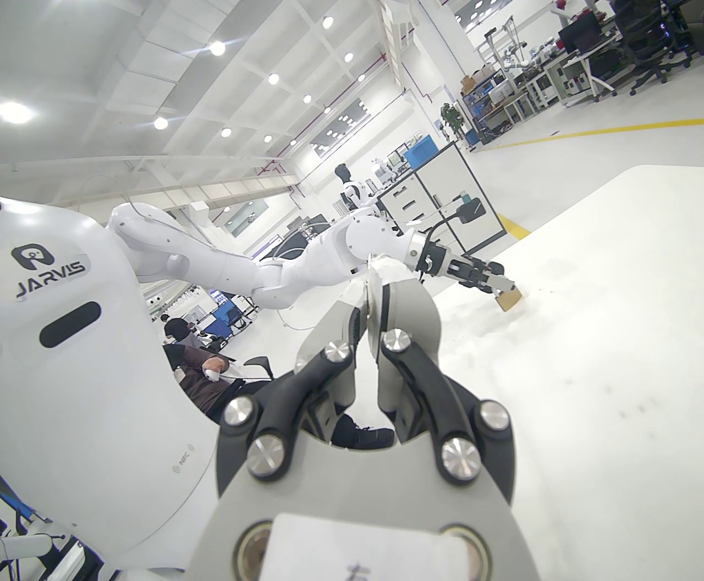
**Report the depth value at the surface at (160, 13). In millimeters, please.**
2716 millimeters

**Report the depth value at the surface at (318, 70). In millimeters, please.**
5381 millimeters

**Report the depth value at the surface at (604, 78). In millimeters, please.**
3240 millimeters

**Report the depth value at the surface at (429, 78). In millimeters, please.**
5682 millimeters

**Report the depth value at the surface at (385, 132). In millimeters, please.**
5983 millimeters

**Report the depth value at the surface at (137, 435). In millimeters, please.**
302 millimeters

